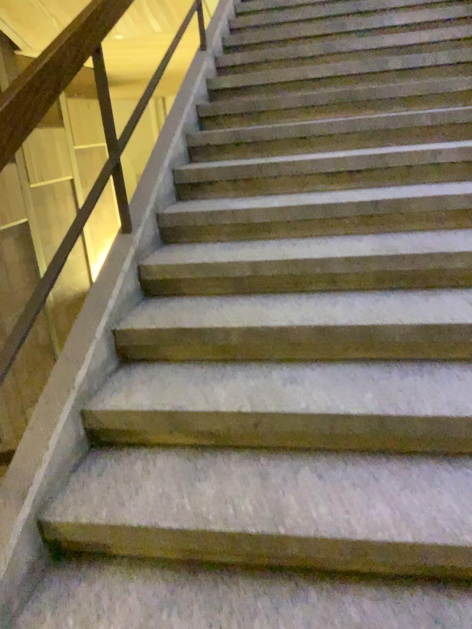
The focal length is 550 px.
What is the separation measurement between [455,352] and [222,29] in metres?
3.13

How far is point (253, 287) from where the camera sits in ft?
7.21

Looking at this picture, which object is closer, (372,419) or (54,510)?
(54,510)

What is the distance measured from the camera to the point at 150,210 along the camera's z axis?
8.16 feet

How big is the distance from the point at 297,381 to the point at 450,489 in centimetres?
55

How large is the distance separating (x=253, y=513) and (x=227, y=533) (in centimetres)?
8

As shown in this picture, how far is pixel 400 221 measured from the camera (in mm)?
2265

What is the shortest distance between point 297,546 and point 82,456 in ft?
2.46

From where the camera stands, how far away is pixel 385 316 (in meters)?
1.87

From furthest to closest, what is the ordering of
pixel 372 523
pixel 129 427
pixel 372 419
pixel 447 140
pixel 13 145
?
pixel 447 140
pixel 129 427
pixel 372 419
pixel 13 145
pixel 372 523

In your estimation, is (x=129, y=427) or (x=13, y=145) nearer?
(x=13, y=145)

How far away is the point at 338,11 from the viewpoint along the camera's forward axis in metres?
3.90

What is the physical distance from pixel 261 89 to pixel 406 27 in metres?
1.10

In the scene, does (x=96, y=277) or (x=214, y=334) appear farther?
(x=96, y=277)

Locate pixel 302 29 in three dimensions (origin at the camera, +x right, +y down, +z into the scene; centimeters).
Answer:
(47, -201, 383)

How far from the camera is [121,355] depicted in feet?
6.74

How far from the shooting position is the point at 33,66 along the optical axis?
1646 mm

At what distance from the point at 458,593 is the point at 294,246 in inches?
51.0

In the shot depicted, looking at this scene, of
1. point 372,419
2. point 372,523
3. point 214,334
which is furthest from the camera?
point 214,334

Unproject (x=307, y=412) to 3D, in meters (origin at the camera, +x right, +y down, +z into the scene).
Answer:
(0.22, 0.30, 1.66)

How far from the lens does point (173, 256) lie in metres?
2.25

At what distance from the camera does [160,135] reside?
2844 millimetres

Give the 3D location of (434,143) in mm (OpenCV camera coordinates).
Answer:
(985, -849, 2700)
